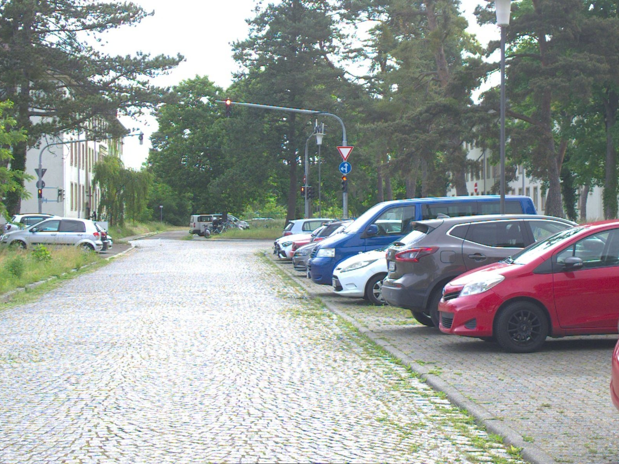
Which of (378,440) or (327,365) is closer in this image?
(378,440)

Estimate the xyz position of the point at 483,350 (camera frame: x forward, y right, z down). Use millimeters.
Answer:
(15688, 2057, 1397)

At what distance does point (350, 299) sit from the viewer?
25.9 m

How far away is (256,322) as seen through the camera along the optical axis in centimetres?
1912

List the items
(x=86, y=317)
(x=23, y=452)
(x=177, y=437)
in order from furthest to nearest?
1. (x=86, y=317)
2. (x=177, y=437)
3. (x=23, y=452)

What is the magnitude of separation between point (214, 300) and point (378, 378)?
11.3 meters

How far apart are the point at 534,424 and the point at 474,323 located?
500 centimetres

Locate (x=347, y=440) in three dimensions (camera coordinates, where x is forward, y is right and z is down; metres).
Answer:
(9.14, 0.26, 1.43)

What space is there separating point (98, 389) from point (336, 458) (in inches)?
148

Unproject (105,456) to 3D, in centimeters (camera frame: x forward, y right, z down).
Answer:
(830, -128, 140)

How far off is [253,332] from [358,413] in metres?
6.94

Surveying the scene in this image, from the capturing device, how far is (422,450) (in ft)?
29.3

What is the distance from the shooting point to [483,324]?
15.0 m

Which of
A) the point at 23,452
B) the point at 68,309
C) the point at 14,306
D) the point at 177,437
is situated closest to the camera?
the point at 23,452

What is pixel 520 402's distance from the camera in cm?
1132

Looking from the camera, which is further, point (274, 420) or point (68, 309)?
point (68, 309)

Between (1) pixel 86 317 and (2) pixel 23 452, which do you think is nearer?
(2) pixel 23 452

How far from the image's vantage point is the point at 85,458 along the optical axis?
8.28 meters

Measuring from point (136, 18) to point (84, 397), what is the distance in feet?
196

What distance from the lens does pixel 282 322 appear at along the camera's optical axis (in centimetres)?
1937

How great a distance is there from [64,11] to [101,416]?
58636mm

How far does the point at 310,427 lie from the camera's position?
9.73 m

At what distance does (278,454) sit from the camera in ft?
27.9
